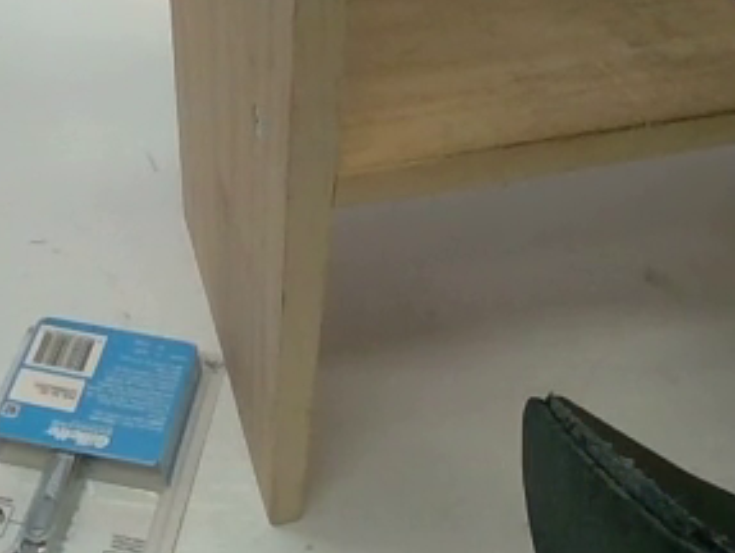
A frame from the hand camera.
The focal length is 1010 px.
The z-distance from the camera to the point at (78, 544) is 43 cm.
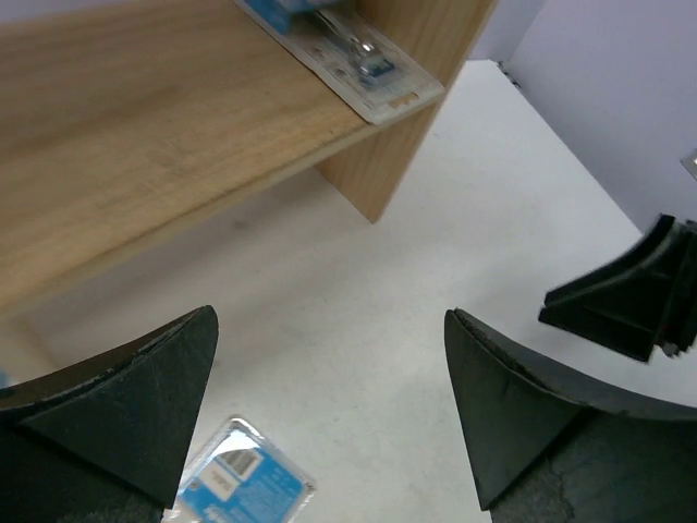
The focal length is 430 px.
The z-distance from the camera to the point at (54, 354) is 39 cm.
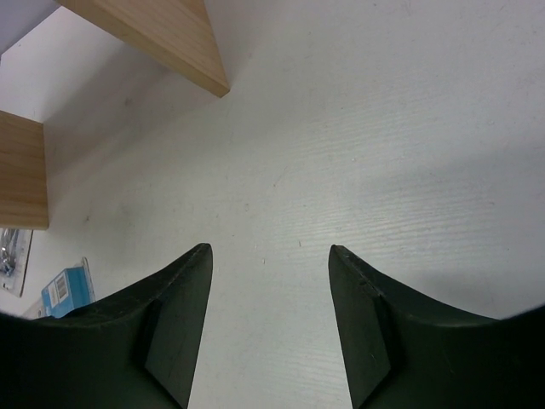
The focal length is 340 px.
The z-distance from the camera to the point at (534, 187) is 20 cm.
